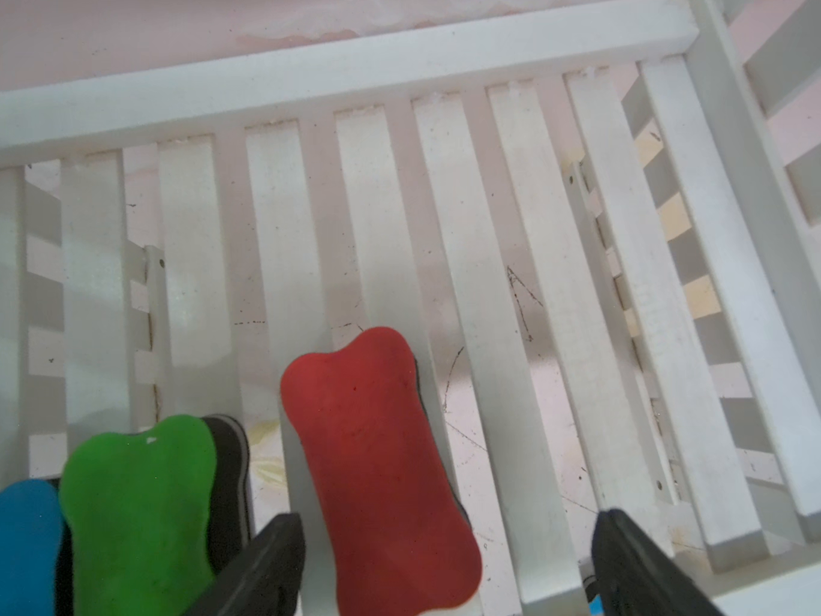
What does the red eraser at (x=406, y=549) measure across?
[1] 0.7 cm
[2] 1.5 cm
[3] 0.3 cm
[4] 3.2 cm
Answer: [4] 3.2 cm
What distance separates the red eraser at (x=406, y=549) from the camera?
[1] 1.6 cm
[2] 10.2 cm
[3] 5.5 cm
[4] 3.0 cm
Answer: [2] 10.2 cm
